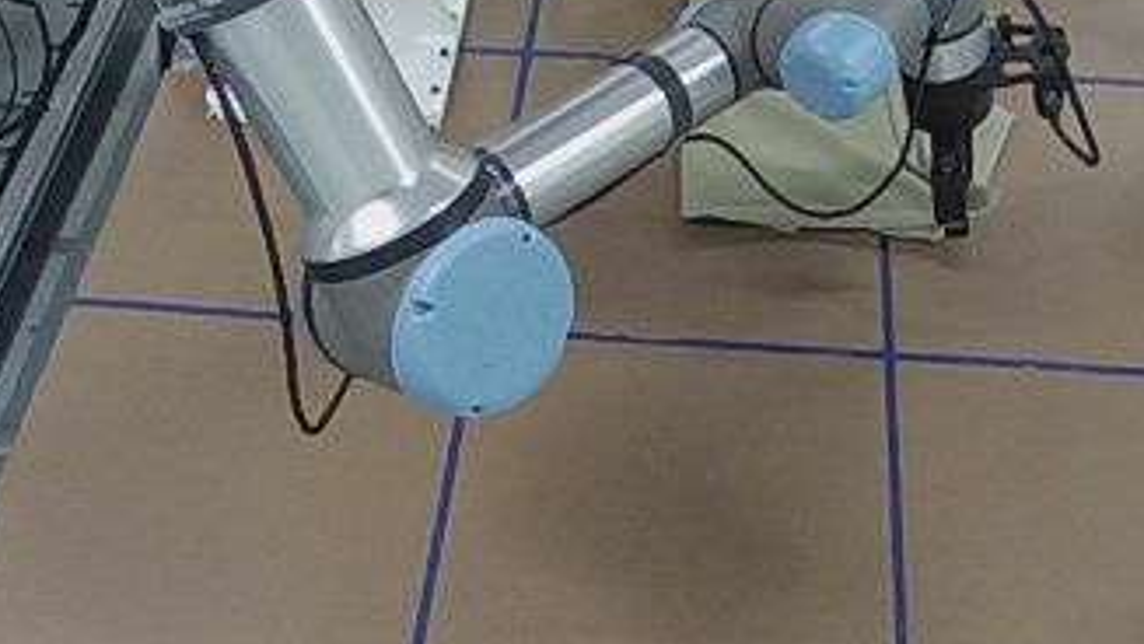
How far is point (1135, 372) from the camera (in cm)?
122.5
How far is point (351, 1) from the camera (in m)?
0.68
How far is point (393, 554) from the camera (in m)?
1.11
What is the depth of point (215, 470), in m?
1.16
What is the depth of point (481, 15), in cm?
151.3
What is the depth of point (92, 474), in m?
1.16
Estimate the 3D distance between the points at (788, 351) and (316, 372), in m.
0.45
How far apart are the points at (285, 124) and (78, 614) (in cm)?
59.2
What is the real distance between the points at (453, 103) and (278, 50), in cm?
77.9
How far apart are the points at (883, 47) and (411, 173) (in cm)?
39.1
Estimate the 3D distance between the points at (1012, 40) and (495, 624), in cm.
63.6
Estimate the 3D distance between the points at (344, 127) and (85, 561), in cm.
60.5
